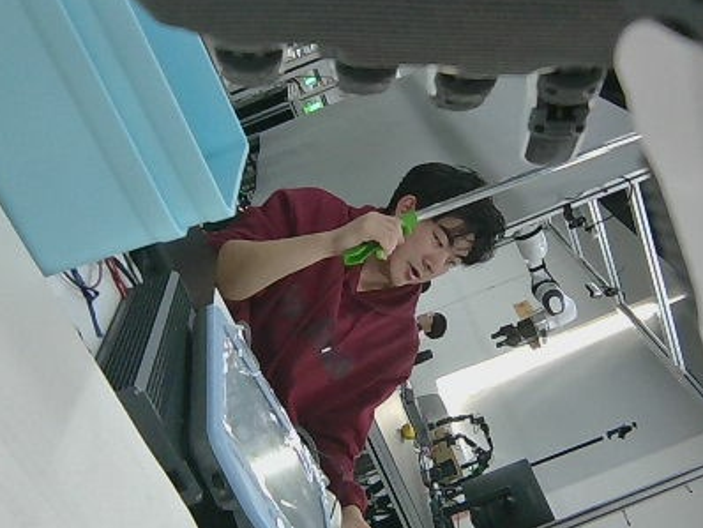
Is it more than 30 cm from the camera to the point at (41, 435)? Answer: yes
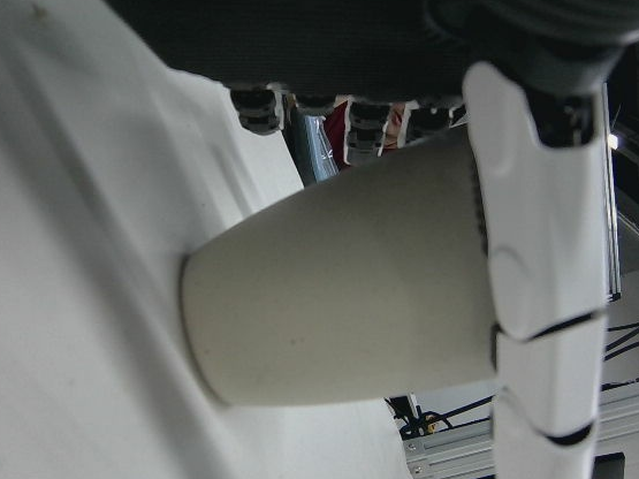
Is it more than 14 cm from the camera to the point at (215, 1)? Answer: no
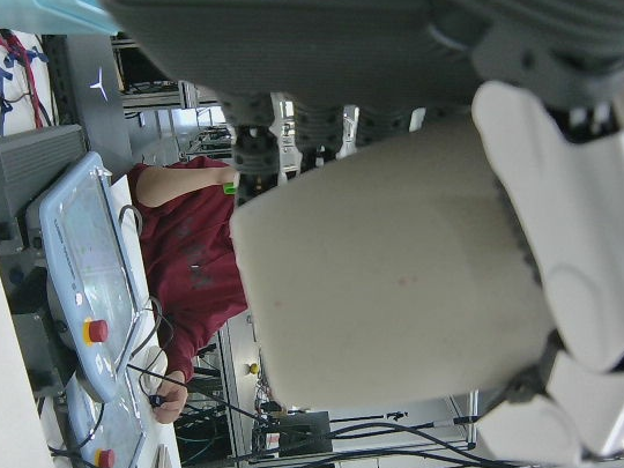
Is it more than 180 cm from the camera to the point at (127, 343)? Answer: no
